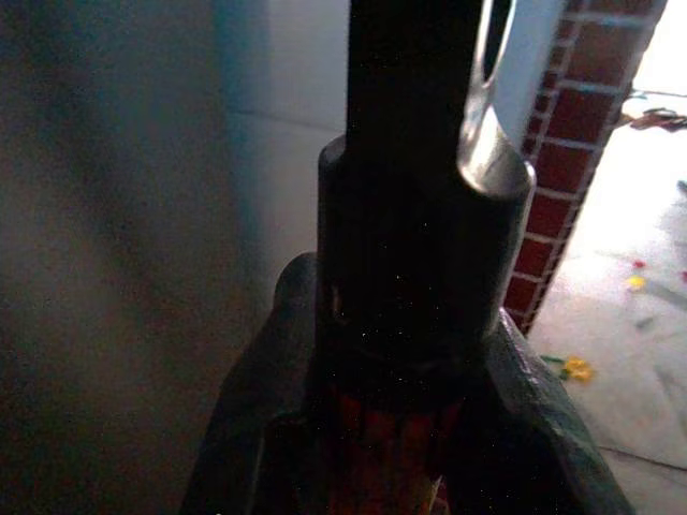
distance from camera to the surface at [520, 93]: 36.9 cm.
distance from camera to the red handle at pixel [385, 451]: 6.7 cm.
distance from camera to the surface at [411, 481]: 7.2 cm.
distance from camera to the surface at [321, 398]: 6.3 cm.
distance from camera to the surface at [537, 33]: 34.2 cm.
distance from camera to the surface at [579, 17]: 34.1 cm.
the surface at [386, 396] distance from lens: 6.2 cm.
